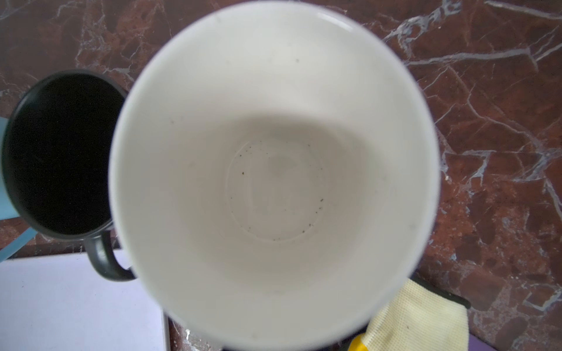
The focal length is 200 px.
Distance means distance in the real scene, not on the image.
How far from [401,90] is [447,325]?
0.20m

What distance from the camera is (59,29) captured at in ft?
0.79

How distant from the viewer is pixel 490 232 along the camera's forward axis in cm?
18.5

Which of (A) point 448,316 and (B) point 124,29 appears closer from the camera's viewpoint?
(A) point 448,316

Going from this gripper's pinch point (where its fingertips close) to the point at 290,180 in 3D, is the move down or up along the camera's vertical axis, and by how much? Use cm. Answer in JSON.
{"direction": "up", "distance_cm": 4.8}

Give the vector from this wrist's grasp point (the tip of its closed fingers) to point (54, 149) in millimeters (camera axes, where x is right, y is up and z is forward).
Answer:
(-144, 68, 37)

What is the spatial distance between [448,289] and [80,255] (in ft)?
1.25

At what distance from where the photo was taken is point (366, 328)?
0.18 metres

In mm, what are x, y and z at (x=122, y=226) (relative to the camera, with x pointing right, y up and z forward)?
(-39, -12, 52)

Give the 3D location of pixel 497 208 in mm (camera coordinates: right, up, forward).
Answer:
(211, -28, 186)

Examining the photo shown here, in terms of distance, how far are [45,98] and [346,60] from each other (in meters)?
0.17

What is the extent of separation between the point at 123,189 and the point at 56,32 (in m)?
0.34

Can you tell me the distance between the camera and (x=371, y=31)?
0.669 ft

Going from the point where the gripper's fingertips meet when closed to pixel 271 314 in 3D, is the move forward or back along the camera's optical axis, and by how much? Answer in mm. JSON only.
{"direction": "back", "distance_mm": 38}

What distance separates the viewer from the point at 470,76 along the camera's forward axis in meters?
0.19

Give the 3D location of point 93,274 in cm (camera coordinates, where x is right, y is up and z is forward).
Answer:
(-20.0, -10.2, 21.9)

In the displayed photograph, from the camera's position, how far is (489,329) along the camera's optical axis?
0.18m

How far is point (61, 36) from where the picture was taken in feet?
0.79

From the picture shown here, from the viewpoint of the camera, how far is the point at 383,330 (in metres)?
0.17

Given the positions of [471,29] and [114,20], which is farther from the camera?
[114,20]

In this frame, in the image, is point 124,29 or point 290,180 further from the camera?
point 124,29

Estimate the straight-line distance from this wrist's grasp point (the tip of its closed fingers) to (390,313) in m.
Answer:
0.14

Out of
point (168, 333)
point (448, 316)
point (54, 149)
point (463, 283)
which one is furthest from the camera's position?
point (168, 333)

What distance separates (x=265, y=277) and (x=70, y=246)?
274 millimetres

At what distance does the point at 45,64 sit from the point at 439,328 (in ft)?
1.58

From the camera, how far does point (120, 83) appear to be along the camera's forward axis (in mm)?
230

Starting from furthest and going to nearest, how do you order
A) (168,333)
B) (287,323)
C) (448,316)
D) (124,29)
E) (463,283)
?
(124,29), (168,333), (463,283), (448,316), (287,323)
